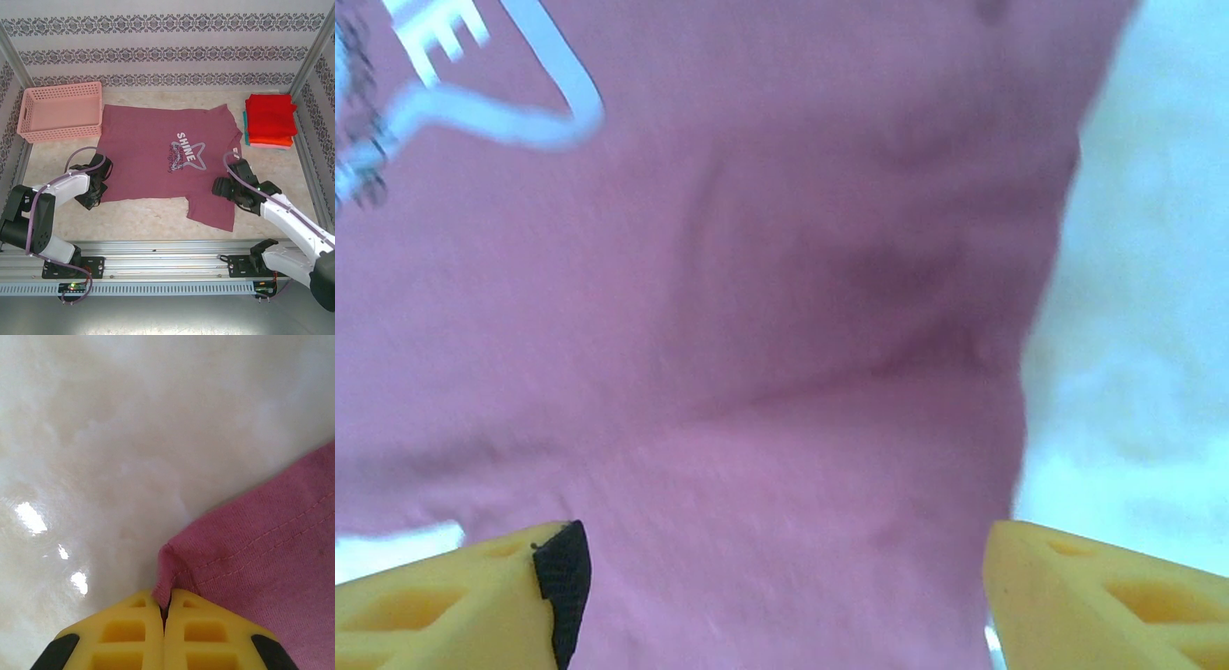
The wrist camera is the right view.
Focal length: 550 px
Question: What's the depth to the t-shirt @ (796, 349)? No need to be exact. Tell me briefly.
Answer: The scene depth at the t-shirt @ (796, 349) is 7 inches.

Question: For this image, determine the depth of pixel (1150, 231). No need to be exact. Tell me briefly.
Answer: Looking through the camera, pixel (1150, 231) is about 6 inches away.

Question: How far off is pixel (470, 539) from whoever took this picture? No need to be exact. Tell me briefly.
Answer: Pixel (470, 539) is at a depth of 7 inches.

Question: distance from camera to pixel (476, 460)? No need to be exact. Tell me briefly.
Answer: The image puts pixel (476, 460) at a depth of 7 inches.

